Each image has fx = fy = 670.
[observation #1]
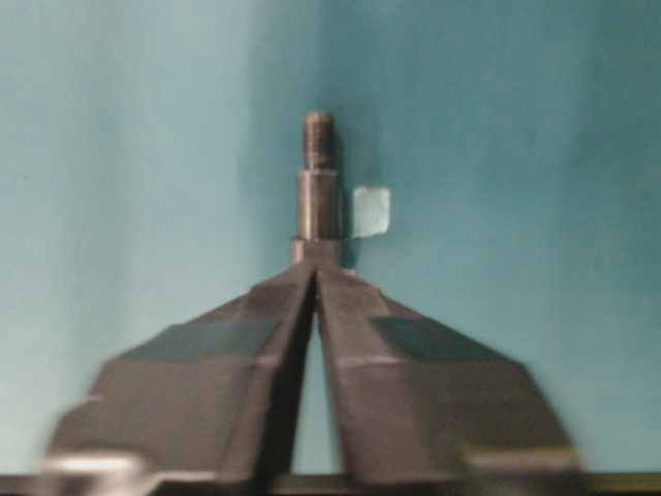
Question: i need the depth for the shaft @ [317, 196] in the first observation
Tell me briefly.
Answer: Somewhere near 20.9 cm.

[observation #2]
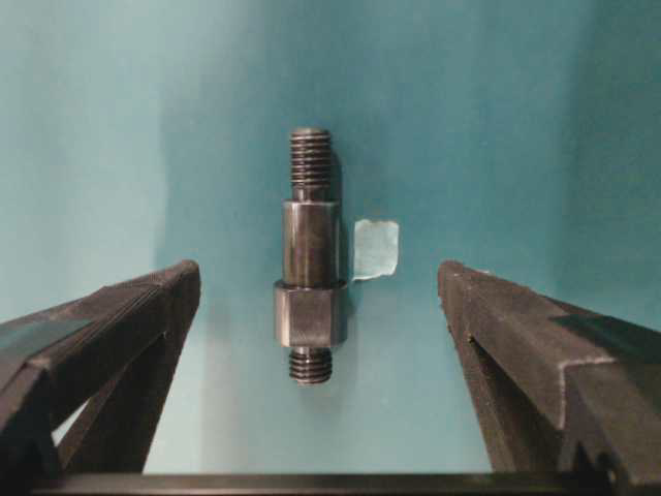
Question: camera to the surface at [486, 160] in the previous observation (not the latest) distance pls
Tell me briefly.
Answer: 21.9 cm, roughly.

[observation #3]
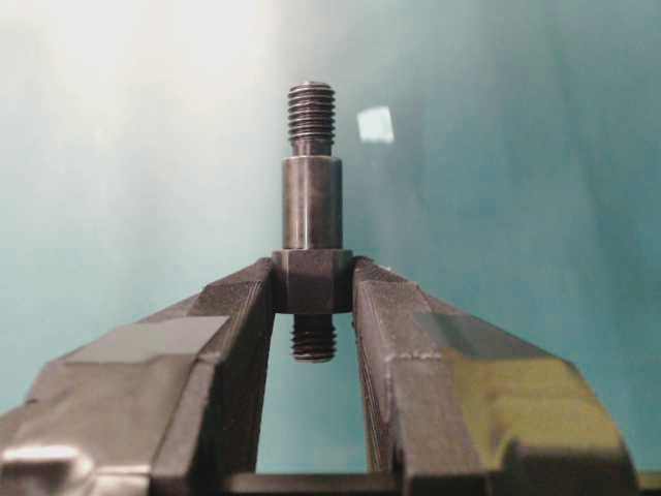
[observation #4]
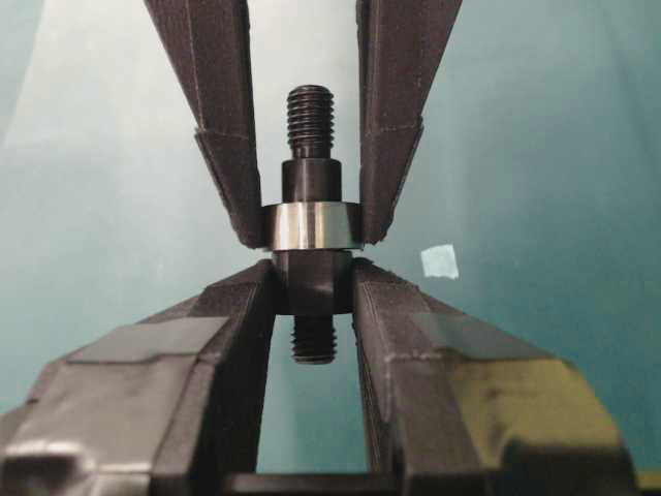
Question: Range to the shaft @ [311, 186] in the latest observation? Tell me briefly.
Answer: Looks like 15.5 cm.

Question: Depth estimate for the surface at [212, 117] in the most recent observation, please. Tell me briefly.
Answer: It's roughly 12.4 cm from the lens.

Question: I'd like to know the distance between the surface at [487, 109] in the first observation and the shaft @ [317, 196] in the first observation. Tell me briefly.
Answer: approx 6.1 cm

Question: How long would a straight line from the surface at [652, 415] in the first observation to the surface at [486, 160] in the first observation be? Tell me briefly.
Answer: About 11.1 cm apart.

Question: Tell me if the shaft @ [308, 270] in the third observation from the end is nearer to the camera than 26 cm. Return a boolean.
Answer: true

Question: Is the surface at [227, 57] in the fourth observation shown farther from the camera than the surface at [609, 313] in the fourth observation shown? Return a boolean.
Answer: false

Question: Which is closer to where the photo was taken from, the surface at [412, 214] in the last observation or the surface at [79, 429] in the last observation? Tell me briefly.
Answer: It's the surface at [79, 429] in the last observation.

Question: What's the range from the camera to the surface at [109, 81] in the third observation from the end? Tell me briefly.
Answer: Around 16.7 cm.

